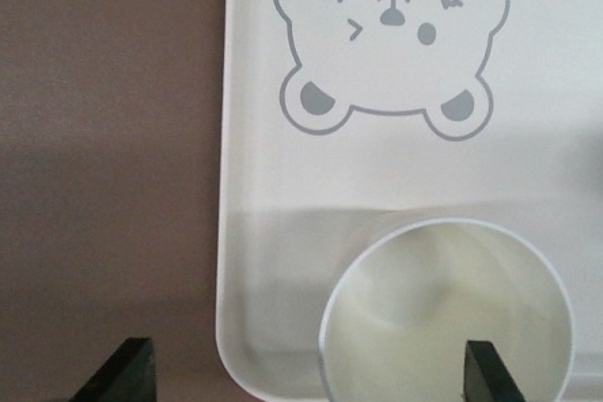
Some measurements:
<question>The cup at (442, 283) — depth?</question>
<answer>About 235 mm.</answer>
<question>In the end effector's frame, what is the left/right and up/down move toward the tray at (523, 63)?</question>
<answer>91 mm to the right and 103 mm up.</answer>
<question>Say whether the cup at (442, 283) is left of the gripper. Reply YES or NO.</question>
<answer>NO.</answer>
<question>How deep is the tray relative to the fingertips, in the gripper's pointing direction?</question>
<answer>About 80 mm.</answer>
